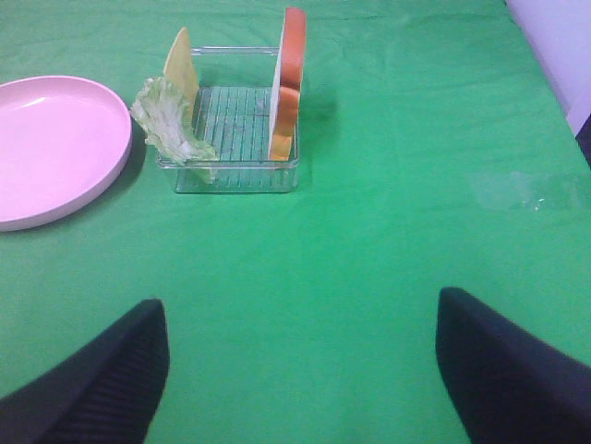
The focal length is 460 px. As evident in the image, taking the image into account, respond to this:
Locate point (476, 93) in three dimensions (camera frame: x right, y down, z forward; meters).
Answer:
(0.220, -0.136, 0.566)

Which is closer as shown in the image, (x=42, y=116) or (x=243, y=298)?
(x=243, y=298)

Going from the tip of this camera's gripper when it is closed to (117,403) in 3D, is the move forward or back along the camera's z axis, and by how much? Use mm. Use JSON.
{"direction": "back", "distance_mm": 31}

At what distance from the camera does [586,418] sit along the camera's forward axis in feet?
0.210

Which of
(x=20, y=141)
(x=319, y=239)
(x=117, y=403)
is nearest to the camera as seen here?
(x=117, y=403)

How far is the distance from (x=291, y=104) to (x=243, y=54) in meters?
0.204

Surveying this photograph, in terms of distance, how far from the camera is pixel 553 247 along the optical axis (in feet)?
1.395

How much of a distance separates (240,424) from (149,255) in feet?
0.540

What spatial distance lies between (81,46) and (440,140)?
1.545 feet

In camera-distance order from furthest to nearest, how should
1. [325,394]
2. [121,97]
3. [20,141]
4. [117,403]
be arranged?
[121,97] → [20,141] → [325,394] → [117,403]

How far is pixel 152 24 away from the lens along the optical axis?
0.649 m

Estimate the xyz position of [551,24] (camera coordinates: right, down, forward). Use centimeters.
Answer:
(33.0, -23.3, 60.1)

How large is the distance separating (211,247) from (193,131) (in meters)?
0.160

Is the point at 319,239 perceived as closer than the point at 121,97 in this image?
Yes

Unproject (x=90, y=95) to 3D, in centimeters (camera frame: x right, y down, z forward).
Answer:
(-23.0, -12.3, 52.3)

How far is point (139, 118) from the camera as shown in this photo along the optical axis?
16.04 inches

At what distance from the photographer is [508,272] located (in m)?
0.407

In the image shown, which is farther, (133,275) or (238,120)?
(238,120)

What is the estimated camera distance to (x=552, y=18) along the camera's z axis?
0.599 m

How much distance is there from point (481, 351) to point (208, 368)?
28.8 cm

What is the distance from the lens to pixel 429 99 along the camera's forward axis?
558 mm

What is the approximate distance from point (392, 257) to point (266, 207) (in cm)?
12.8

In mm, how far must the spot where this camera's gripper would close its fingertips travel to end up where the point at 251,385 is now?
245

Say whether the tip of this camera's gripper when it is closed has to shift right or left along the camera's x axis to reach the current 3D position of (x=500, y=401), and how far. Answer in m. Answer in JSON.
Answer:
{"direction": "right", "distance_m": 0.039}

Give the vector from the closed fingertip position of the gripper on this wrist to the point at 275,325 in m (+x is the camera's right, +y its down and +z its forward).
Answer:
(-0.016, 0.065, 0.251)

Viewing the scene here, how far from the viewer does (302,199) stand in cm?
45.4

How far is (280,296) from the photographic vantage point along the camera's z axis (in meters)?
0.387
